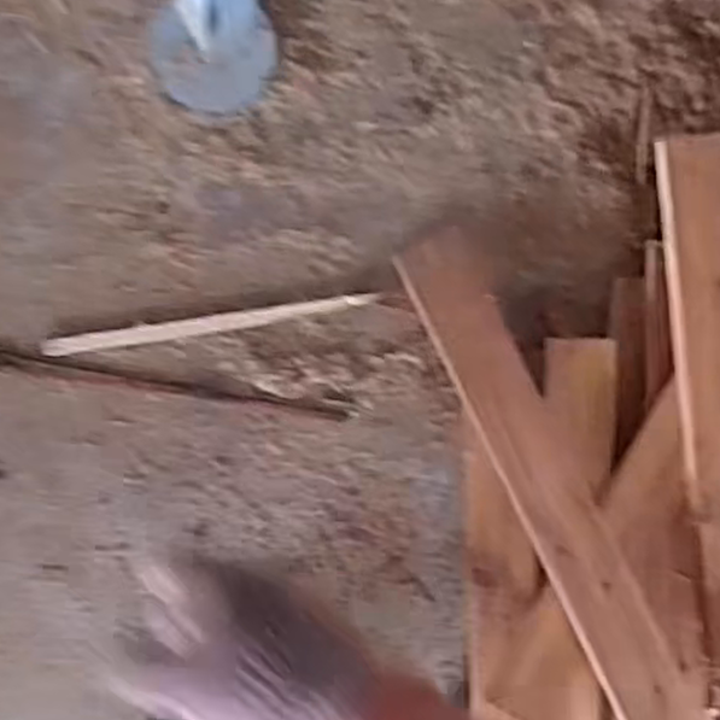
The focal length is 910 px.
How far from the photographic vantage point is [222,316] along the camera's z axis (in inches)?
33.97

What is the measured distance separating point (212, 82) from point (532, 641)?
59.1 cm

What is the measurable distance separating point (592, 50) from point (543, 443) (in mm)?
382

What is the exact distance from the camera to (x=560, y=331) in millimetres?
916

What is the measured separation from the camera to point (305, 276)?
0.874 metres

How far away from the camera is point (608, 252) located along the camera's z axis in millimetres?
921

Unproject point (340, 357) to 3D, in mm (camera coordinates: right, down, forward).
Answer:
(-19, -2, 884)

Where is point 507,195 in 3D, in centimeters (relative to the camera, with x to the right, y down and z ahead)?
(14.0, -15.8, 90.1)

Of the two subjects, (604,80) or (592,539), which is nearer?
(592,539)

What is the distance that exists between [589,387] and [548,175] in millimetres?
210

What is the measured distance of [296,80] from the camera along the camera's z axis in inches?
33.75

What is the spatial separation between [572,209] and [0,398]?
1.902 ft

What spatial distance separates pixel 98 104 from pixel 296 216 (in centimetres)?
20.9

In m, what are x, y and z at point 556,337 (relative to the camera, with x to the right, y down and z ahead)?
(0.188, -0.022, 0.905)

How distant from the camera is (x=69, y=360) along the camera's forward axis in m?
0.836

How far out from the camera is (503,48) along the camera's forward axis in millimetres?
895

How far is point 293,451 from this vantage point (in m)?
0.876

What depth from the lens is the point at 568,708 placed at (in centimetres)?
84.2

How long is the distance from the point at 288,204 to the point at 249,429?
0.718 feet

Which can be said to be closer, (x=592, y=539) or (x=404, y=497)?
(x=592, y=539)
